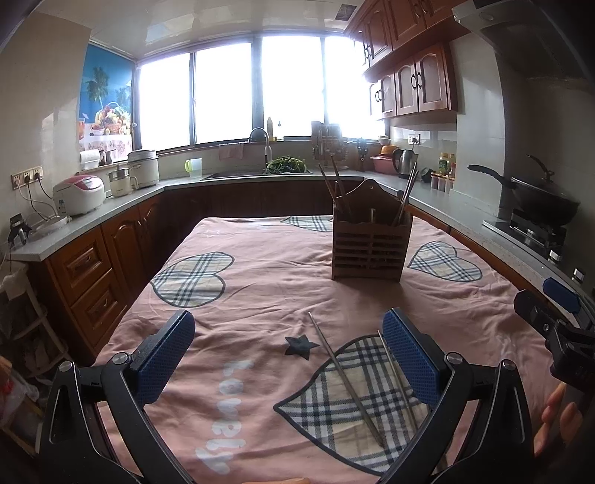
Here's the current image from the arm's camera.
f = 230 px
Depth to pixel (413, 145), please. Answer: 160.1 centimeters
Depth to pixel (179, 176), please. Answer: 195.0 centimeters
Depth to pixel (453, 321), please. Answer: 28.2 centimeters
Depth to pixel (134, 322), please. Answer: 29.9 centimeters
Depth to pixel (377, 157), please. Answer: 175.2 centimeters
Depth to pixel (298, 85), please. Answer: 186.3 centimeters
